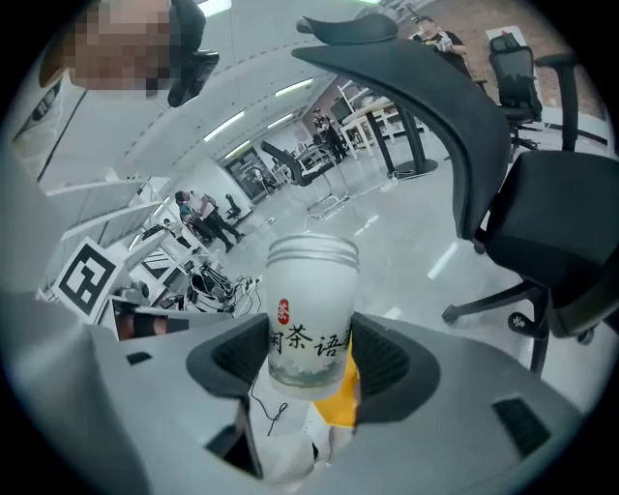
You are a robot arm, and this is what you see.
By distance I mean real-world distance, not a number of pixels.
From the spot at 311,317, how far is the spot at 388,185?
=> 1.52 meters
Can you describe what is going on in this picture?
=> A gripper with dark jaws is holding a pale container with Chinese characters printed on it. Behind it is a bright indoor workspace with a shiny floor, black office chairs, tables and strip lights on the ceiling. Several people are standing around in the background.
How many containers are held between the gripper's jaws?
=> There is one container between the jaws.
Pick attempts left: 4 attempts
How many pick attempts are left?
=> There are 4 attempts left.
